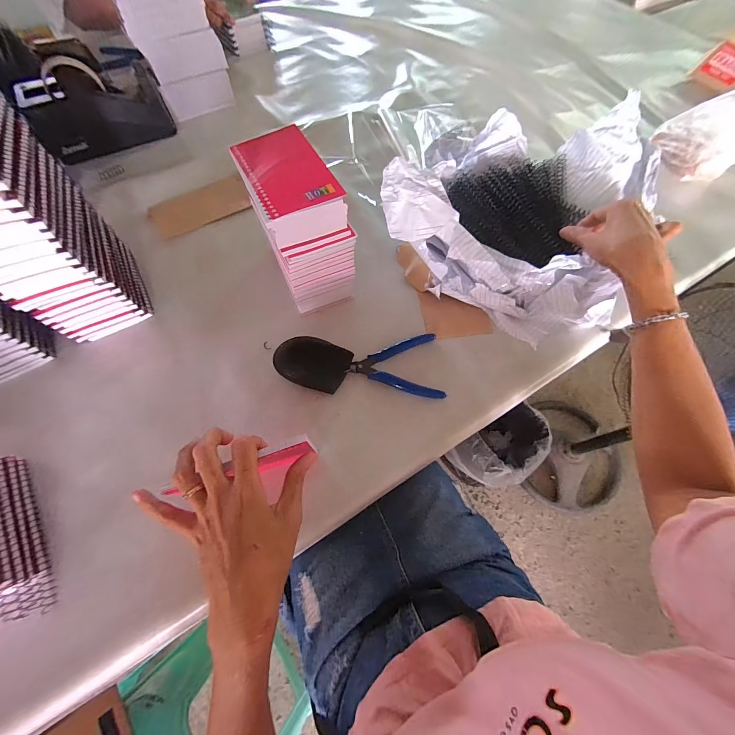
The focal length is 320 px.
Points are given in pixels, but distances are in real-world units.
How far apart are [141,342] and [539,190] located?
0.572 m

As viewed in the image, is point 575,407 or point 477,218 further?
point 575,407

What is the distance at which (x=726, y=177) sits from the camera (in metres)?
0.576

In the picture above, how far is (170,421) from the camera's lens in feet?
1.228

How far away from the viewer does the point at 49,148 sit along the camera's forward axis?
519mm

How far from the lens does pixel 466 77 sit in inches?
27.45

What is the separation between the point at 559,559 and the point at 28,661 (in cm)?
119.9

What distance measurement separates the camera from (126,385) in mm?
397

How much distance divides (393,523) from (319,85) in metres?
0.881

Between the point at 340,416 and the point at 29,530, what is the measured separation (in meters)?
0.318

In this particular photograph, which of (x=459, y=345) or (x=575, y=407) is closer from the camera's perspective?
(x=459, y=345)

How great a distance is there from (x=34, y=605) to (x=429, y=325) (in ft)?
1.595

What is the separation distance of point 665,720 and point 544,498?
40.44 inches

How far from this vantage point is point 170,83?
1.855 feet

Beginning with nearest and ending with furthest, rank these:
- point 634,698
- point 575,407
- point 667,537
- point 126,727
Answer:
1. point 634,698
2. point 667,537
3. point 126,727
4. point 575,407

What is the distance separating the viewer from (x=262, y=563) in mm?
244

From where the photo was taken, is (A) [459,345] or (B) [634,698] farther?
(A) [459,345]

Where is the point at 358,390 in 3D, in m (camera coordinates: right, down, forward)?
(-0.011, 0.029, 0.393)

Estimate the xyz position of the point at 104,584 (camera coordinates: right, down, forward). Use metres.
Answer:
(-0.255, 0.211, 0.313)

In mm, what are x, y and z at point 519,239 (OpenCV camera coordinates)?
(193, -162, 407)

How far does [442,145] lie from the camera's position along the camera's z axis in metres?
0.510

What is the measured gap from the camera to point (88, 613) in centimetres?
30.3

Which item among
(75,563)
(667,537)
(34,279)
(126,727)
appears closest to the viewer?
(667,537)
